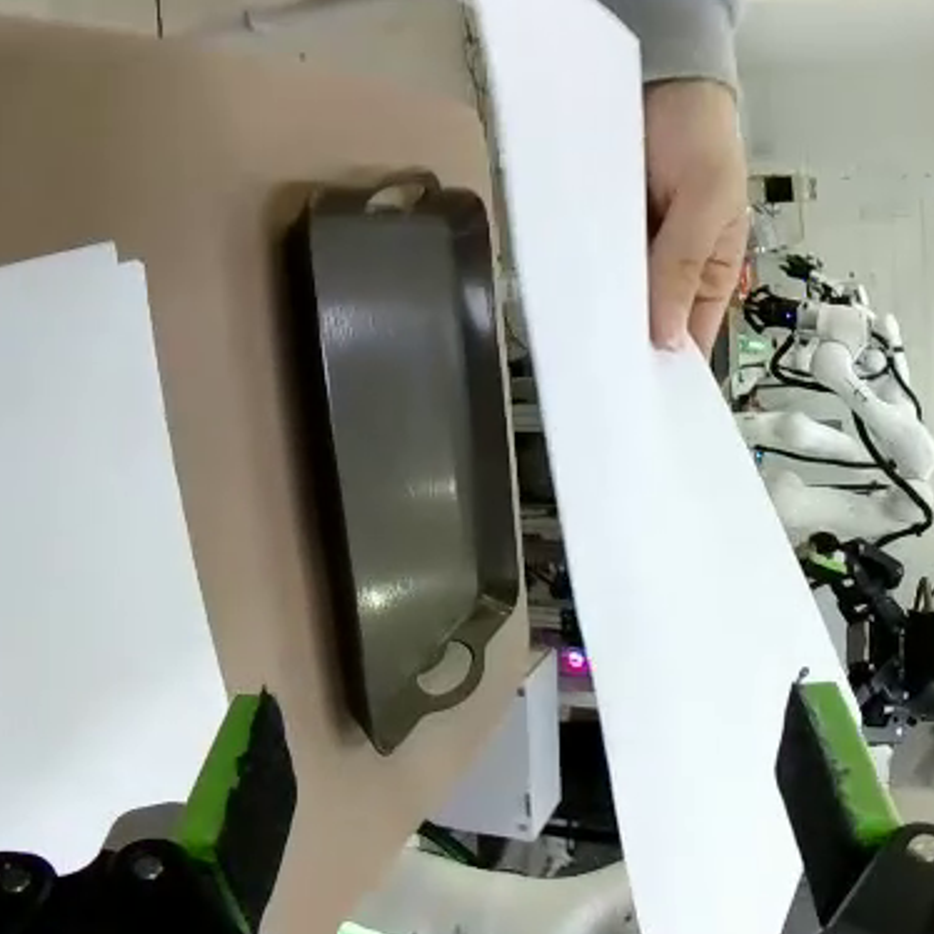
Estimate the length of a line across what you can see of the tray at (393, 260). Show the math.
Actual span ≈ 40.3 cm
Opposite edges: (383, 186), (438, 710)
Apparent span = √((438 - 383)² + (710 - 186)²) = 527 px
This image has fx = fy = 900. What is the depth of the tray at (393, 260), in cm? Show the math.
Depth = focal length × actual span / apparent span = 900 × 40.3 / 527 = 68.8 cm
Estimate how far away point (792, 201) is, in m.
4.404
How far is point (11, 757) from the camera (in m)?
0.333
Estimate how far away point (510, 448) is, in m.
0.811
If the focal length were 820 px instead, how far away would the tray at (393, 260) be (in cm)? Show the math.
Depth = focal length × actual span / apparent span = 820 × 40.3 / 527 = 62.7 cm
